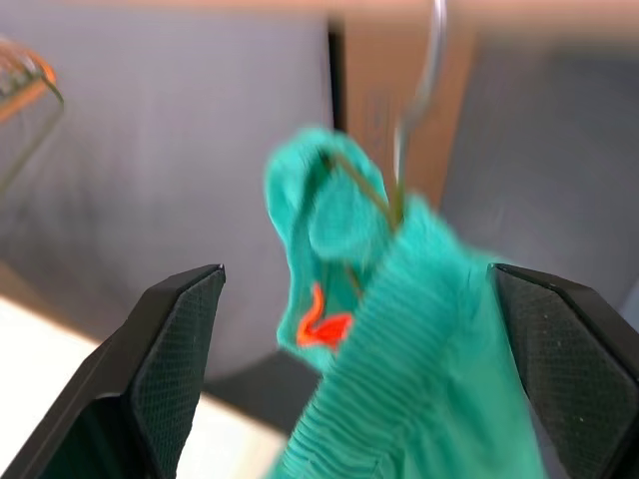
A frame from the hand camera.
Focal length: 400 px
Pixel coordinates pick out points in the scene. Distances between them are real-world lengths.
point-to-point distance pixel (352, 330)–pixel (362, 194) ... 49 mm
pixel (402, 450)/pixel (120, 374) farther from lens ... pixel (402, 450)
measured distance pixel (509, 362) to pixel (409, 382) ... 24 mm
